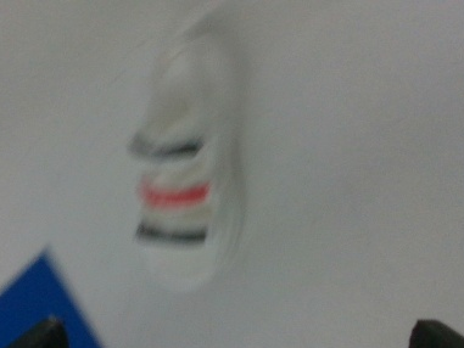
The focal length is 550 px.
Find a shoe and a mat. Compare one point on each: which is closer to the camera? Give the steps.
Shoe: pixel (185, 177), depth ~ 27.0 cm
Mat: pixel (29, 299), depth ~ 35.1 cm
Comparison: 27.0 < 35.1
Answer: shoe
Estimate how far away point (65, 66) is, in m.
0.354
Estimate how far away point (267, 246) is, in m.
0.298
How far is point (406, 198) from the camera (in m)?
0.274
